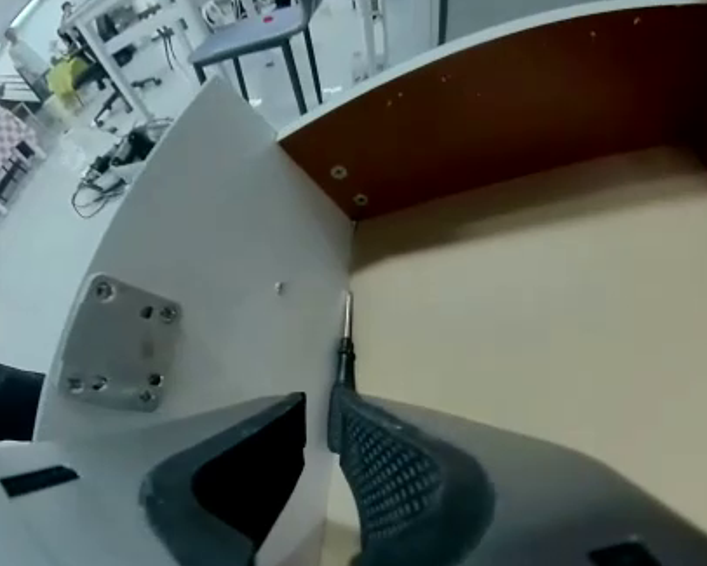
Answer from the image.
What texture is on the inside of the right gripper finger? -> It has a raised grid-like, crosshatched texture.
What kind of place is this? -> A workshop or lab
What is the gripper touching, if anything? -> It appears to be touching a thin screwdriver with a dark handle, next to the right finger.
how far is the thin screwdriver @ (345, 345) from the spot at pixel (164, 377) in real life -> About 11.1 cm.
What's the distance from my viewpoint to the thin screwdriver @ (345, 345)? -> About 17.0 cm.
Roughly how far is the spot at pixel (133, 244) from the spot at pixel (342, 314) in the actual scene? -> About 13.3 cm.
